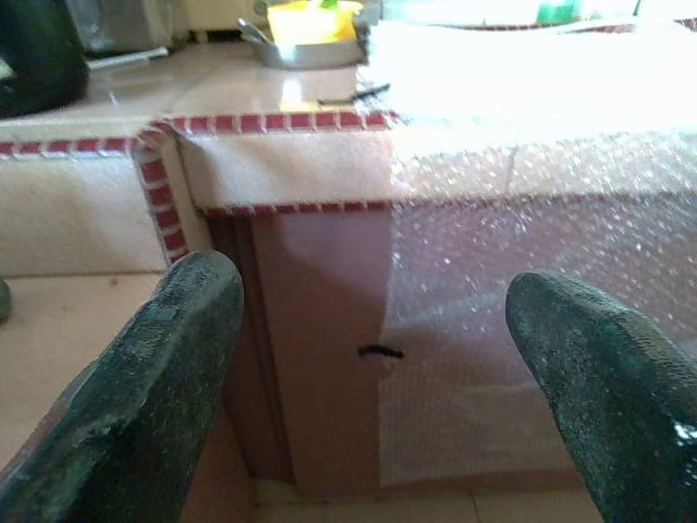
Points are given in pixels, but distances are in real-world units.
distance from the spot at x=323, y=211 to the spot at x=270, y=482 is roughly 25 inches
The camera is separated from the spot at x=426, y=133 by 13 inches.
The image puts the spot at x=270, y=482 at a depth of 32 inches.
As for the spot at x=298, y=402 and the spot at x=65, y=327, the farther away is the spot at x=298, y=402.
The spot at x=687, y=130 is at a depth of 13 inches.
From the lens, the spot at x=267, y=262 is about 18 inches away.
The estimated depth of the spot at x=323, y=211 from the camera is 15 inches.
